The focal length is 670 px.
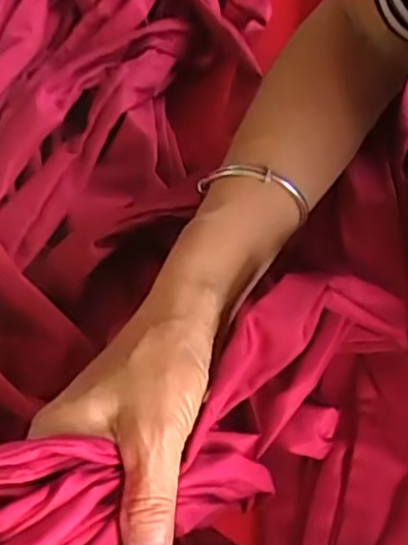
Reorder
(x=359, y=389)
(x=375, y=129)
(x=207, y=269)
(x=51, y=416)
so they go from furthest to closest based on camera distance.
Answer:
(x=375, y=129) > (x=359, y=389) > (x=207, y=269) > (x=51, y=416)

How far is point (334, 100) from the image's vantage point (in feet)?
1.281

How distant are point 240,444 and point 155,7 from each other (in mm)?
312

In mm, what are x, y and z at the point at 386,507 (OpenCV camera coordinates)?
(96, 123, 342)

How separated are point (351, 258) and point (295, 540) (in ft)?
0.523

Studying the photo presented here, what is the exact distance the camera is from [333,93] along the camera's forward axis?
389 millimetres

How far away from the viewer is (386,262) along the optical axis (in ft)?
1.283

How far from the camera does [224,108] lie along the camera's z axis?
18.18 inches

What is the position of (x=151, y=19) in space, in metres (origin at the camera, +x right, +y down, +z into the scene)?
(-0.036, -0.176, 0.473)

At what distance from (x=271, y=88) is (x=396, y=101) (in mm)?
89

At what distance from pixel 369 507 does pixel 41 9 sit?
0.377 metres

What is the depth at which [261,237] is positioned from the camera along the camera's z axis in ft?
1.136

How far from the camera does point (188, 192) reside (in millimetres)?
414

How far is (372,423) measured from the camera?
1.187 ft

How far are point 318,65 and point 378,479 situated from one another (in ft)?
0.768

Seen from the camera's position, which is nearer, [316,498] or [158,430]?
[158,430]

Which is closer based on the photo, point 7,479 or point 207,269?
point 7,479

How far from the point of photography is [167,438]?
283 mm

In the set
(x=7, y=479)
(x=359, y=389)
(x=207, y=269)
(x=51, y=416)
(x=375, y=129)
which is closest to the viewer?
(x=7, y=479)

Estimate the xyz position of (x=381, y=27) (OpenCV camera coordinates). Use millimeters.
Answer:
(102, -141, 379)

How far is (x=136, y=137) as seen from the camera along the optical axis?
423 mm

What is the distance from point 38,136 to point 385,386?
25.3 cm

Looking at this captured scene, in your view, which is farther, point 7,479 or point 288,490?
point 288,490
